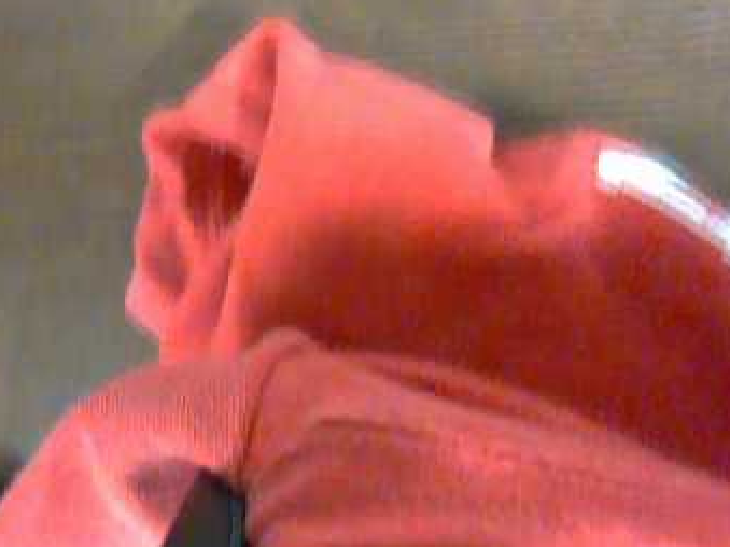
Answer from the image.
Q1. Nearer to camera: the spot at [128, 93], or the spot at [629, 401]?
A1. The spot at [629, 401]

Q2. Let me know whether the spot at [660, 337] is farther from the camera than 40 centimeters. (yes/no)
A2. No

Q3. Estimate depth: the spot at [136, 300].
A3. 21.7 centimeters

Q4. So how far away from us is the spot at [436, 156] in this picture?
A4. 19.4 centimeters

Q5. Looking at this photo, what's the depth of the spot at [726, 203]?
A5. 21.1 centimeters

Q6. What is the distance between the camera and the spot at [616, 367]?
A6. 19.5 centimeters

